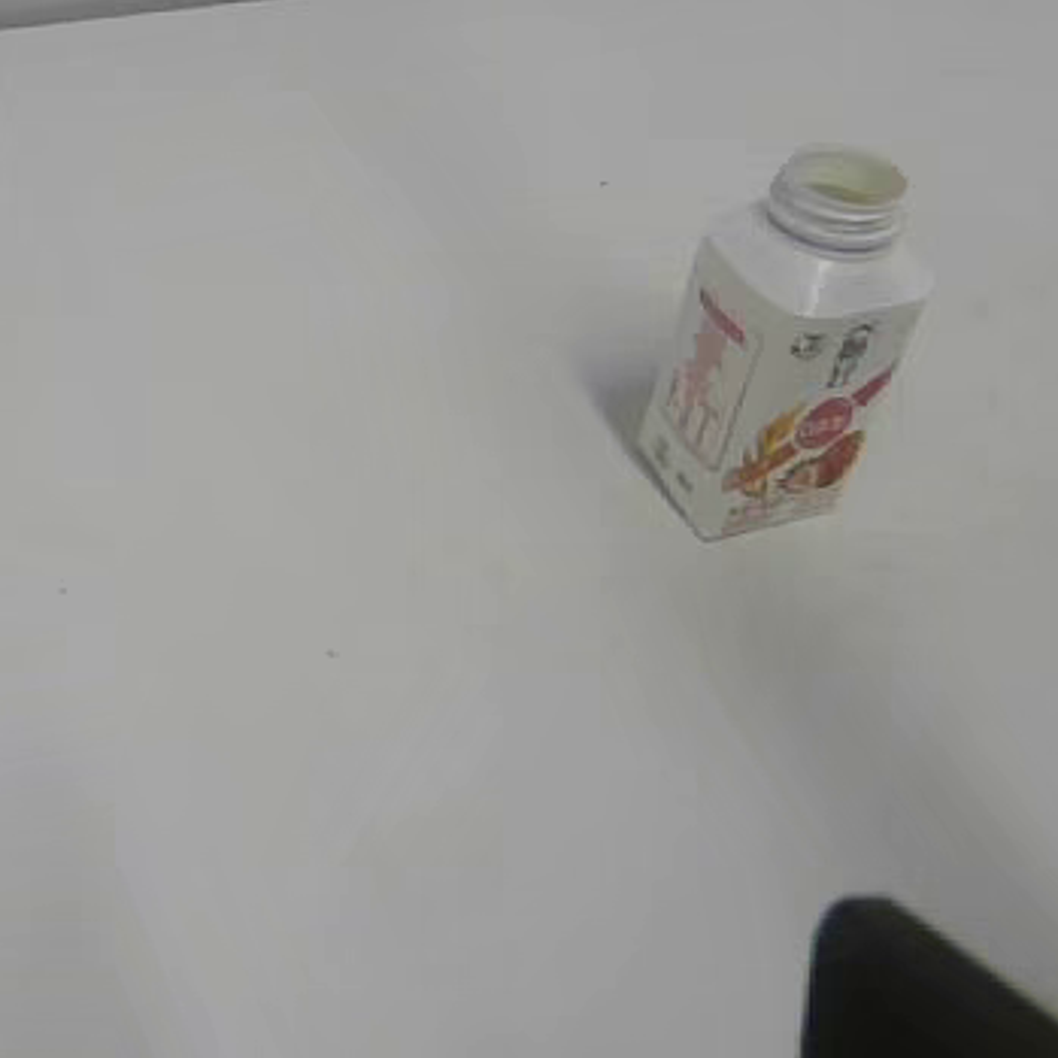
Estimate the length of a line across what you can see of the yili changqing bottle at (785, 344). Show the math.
Real size ≈ 5.6 cm
Opposite edges: (682, 302), (889, 387)
Size in pixels = √((889 − 682)² + (387 − 302)²) = 224 px
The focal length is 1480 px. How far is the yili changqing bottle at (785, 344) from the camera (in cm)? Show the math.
Depth = focal length × real size / size in pixels = 1480 × 5.6 / 224 = 37.0 cm
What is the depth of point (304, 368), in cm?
45.6
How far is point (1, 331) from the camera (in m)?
0.464
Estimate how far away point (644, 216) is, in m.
0.519
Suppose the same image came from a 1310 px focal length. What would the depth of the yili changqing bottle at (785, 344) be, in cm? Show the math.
Depth = focal length × real size / size in pixels = 1310 × 5.6 / 224 = 32.7 cm
